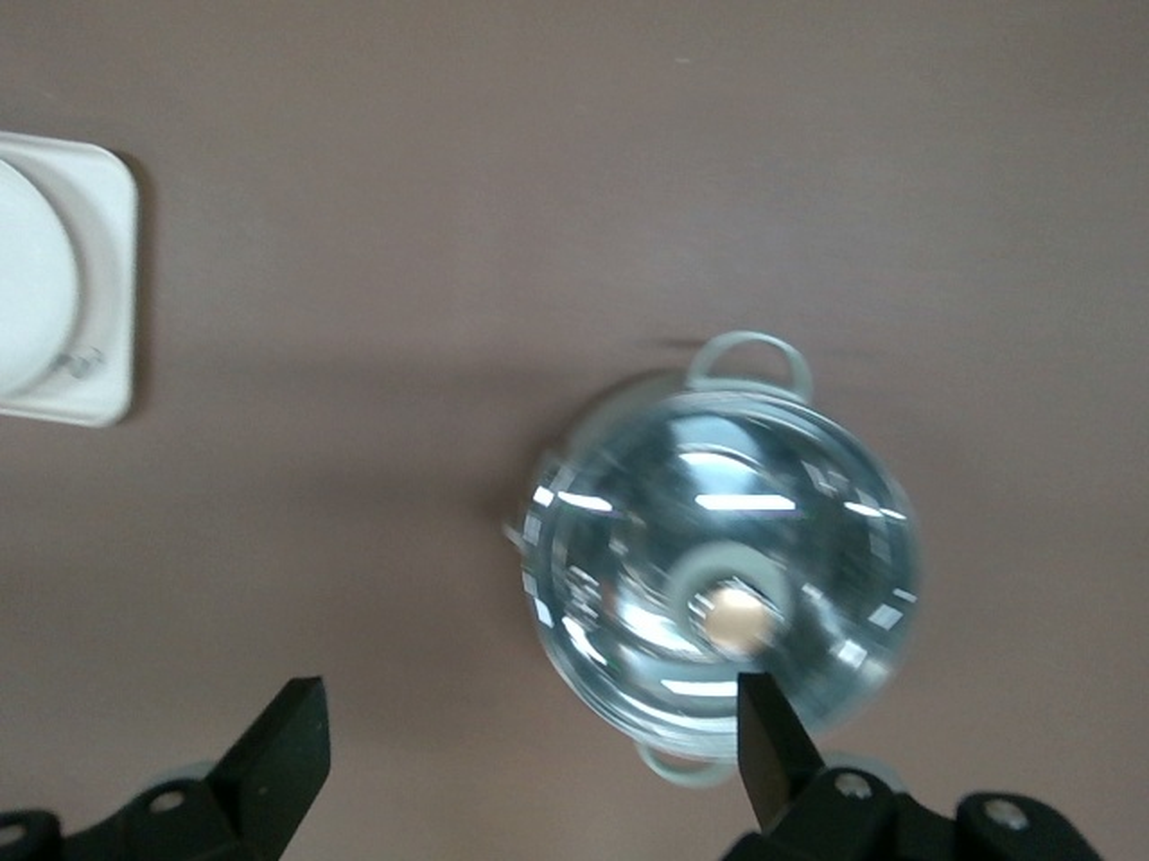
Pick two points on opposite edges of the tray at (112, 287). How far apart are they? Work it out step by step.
Physical span ≈ 22.5 cm
Edge pixels: (70, 142), (70, 424)
Span in pixels = 424 - 142 = 282 px
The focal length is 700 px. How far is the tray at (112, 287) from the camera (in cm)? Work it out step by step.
Distance = focal length * physical span / span in pixels = 700 * 22.5 / 282 = 55.9 cm
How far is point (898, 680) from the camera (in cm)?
57.7
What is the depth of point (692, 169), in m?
0.520
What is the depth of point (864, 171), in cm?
51.3
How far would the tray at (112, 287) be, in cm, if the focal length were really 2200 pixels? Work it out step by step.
Distance = focal length * physical span / span in pixels = 2200 * 22.5 / 282 = 175.5 cm
